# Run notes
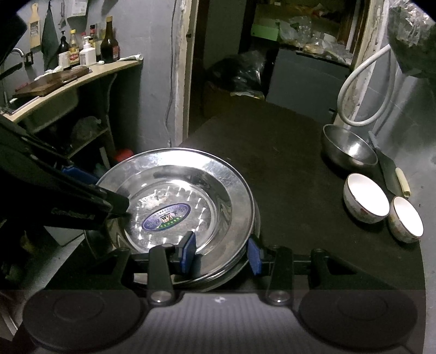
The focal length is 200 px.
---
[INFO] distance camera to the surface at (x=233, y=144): 33.8 cm.
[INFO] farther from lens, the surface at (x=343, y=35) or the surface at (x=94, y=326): The surface at (x=343, y=35).
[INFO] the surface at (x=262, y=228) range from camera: 22.5 cm.
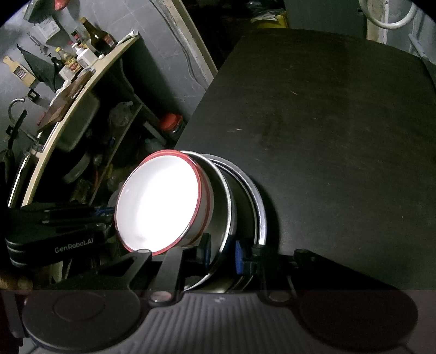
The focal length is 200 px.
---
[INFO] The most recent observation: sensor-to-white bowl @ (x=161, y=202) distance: 14.4 cm.
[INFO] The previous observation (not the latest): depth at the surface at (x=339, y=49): 86.9 cm.
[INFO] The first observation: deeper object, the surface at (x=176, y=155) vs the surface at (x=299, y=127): The surface at (x=299, y=127).
